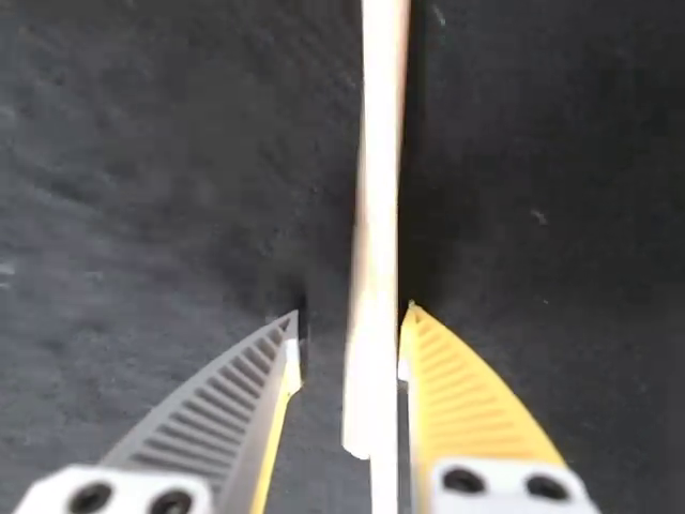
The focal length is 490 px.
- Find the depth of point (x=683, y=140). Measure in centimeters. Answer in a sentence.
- It's roughly 10.0 centimetres from the lens.
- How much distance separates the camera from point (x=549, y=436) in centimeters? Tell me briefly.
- 13.8 centimetres from the camera.
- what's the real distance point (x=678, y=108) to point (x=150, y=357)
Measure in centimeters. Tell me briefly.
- Around 13.2 centimetres.
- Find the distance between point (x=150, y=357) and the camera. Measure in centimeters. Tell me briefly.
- Around 12.6 centimetres.
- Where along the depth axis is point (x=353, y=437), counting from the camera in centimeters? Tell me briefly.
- Estimated at 13.4 centimetres.
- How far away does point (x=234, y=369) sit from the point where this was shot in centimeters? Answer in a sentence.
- That's 10.2 centimetres.
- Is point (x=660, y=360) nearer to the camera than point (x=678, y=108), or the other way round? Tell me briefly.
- Closer: point (x=678, y=108)
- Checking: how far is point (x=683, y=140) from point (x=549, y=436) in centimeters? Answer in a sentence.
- My estimate is 8.5 centimetres.
